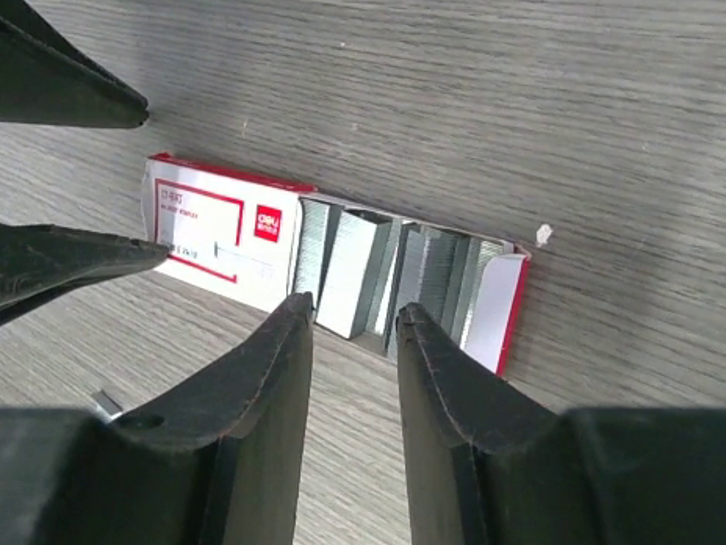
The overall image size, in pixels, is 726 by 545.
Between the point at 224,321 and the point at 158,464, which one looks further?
the point at 224,321

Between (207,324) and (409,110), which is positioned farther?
(207,324)

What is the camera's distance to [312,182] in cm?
18.5

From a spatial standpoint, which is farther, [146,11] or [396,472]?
[146,11]

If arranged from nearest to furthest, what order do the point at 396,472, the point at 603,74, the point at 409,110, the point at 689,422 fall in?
1. the point at 689,422
2. the point at 603,74
3. the point at 409,110
4. the point at 396,472

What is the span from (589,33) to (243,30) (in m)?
0.107

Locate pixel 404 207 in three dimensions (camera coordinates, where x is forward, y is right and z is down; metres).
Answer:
(0.170, 0.011, -0.018)

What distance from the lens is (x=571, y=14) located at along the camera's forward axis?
0.450 ft

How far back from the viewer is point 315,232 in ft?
0.573

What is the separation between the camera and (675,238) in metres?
0.134

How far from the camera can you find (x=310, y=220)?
0.575 feet

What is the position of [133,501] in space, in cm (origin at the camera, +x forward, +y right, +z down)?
(4.6, -1.7, 1.7)

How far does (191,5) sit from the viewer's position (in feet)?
0.658

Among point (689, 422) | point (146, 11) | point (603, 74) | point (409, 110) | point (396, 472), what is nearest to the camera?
point (689, 422)

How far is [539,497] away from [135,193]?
0.716 ft

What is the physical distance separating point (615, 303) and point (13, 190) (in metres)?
0.264

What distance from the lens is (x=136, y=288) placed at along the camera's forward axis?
0.241 m

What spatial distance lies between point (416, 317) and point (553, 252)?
1.68 inches

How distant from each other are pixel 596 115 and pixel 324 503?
14.6 centimetres

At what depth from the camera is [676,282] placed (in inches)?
5.33

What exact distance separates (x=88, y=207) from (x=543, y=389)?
193mm

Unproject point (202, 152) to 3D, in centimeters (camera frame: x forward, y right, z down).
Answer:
(20.9, -5.5, -4.1)

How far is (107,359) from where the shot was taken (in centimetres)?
26.0
